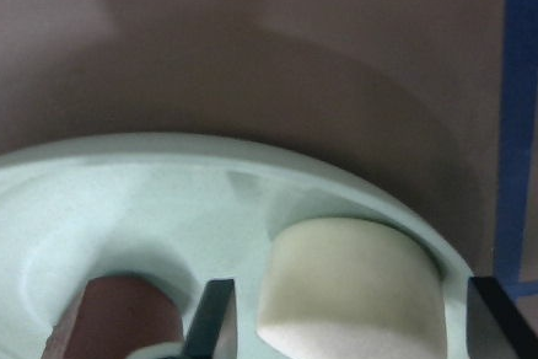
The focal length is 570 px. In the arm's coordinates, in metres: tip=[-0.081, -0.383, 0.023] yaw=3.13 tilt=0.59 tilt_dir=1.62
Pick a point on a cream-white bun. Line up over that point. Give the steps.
Cream-white bun: at (351, 298)
Going straight down, the gripper lands at: (349, 306)
Error right in the picture ~ -0.001 m
Error up in the picture ~ 0.012 m
Picture right, in the arm's axes = (cos(yaw), sin(yaw)) = (cos(3.13), sin(3.13)) = (-1.000, 0.012)
Picture up, in the arm's axes = (-sin(yaw), cos(yaw)) = (-0.012, -1.000)
Move = error right * picture right + error up * picture up = -0.001 * (-1.000, 0.012) + 0.012 * (-0.012, -1.000) = (0.001, -0.012) m
Goal = tip + move = (-0.081, -0.383) + (0.001, -0.012) = (-0.080, -0.395) m
Length of the move = sqrt(0.001**2 + (-0.012)**2) = 0.012 m
Lined up before moving (within 0.02 m)? 0.012 < 0.02, so yes
